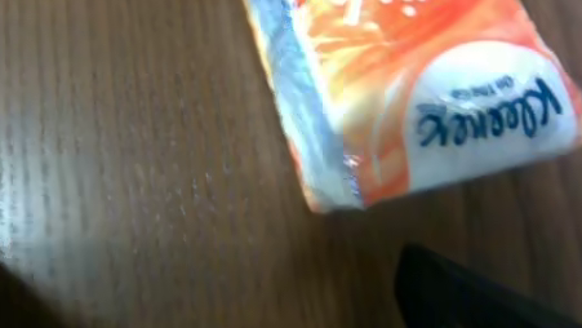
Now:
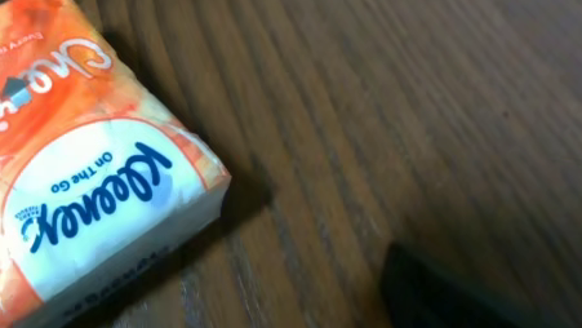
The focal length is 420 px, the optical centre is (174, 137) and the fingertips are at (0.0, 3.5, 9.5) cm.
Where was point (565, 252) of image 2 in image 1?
out of view
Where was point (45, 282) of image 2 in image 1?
[423, 175]
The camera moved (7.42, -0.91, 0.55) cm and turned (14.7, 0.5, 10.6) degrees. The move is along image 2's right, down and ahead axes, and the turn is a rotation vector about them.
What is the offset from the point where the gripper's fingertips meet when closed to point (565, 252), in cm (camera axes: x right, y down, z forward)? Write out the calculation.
Same point in image 1: out of view, so can't triangulate
Estimated depth: about 10.0 cm
Right of the camera = (x - centre x) * depth / focal length = (565 - 174) * 10.0 / 420 = 9.3 cm
Down from the camera = (y - centre y) * depth / focal length = (252 - 137) * 10.0 / 420 = 2.7 cm
From the fingertips = (right, down, depth) - fingertips = (9.3, 2.7, 10.0) - (0.0, 3.5, 9.5) = (9.3, -0.8, 0.5) cm
Would the fingertips close on that exact spot? no
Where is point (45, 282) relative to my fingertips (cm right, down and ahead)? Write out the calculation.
Same point in image 1: (423, 175)
Lens distortion: small
With the camera's turn undone = (423, 175) rotated by (-14.7, -0.5, -10.6) degrees = (442, 238)
Disparity in x = 442 - 45 = 397 px
Pixels from centre = 442 - 174 = 268 px
Depth = (focal length * move right - pixels from centre * move ahead) / disparity = (420 * 7.42 - 268 * 0.55) / 397 = (3116.4 - 147.4) / 397 = 2969 / 397 = 7.5 cm
Right of the camera = (x - centre x) * depth / focal length = (45 - 174) * 7.5 / 420 = -2.3 cm
Down from the camera = (y - centre y) * depth / focal length = (282 - 137) * 7.5 / 420 = 2.6 cm
From the fingertips = (right, down, depth) - fingertips = (-2.3, 2.6, 7.5) - (0.0, 3.5, 9.5) = (-2.3, -0.9, -2.0) cm
Would the fingertips close on that exact spot? maybe
